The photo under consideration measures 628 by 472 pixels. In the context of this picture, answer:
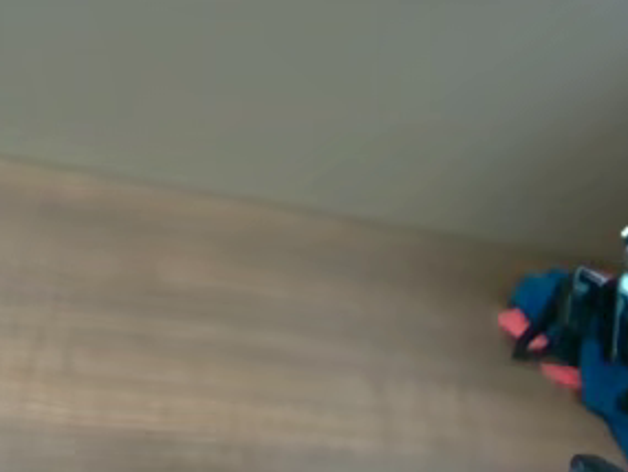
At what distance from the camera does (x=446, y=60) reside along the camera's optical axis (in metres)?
0.878

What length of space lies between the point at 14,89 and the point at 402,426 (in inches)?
22.58

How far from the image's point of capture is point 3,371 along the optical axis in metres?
0.633

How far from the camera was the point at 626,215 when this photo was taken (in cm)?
112.0

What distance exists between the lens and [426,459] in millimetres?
749

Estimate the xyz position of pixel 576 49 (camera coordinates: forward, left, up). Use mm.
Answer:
(902, -309, 223)

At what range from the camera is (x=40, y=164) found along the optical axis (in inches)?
34.20

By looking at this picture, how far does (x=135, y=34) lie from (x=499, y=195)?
22.03 inches

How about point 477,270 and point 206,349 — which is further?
point 477,270

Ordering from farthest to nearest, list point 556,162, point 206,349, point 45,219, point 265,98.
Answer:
point 556,162
point 265,98
point 45,219
point 206,349

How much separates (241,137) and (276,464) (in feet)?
1.347

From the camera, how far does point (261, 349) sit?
2.548ft

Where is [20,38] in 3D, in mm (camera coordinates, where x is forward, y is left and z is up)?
(750, 322, 217)

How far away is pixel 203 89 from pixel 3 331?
1.189 feet

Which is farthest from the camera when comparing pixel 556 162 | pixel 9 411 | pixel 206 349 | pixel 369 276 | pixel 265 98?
pixel 556 162

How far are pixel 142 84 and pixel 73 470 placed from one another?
1.451 feet

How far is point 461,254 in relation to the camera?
106.0 cm

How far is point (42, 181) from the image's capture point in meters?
0.853

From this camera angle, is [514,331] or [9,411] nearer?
[9,411]

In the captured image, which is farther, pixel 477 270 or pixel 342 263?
pixel 477 270

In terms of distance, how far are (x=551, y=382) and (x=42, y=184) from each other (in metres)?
0.671

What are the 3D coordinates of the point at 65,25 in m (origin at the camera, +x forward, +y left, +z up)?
(0.751, 0.272, 0.230)

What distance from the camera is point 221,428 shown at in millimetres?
681
